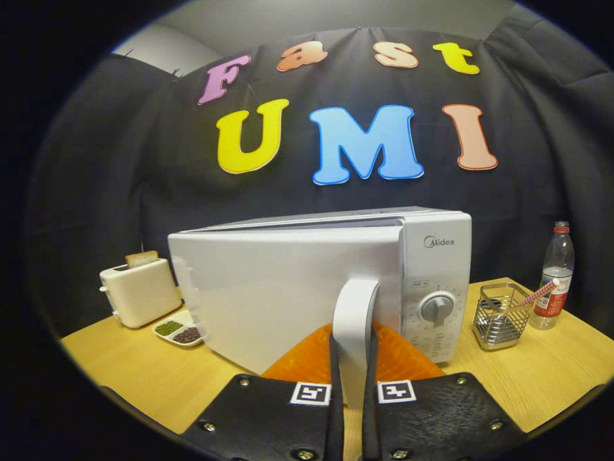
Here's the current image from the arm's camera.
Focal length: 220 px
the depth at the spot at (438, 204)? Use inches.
I'd estimate 22.4 in.
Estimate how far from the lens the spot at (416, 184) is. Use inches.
About 23.1 in.
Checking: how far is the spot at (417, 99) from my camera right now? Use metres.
About 0.572 m from the camera.
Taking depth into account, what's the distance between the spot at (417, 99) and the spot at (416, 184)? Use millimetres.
It comes to 366 mm.
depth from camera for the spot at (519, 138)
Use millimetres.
About 453 mm.
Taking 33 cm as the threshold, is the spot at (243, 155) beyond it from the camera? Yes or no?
Yes
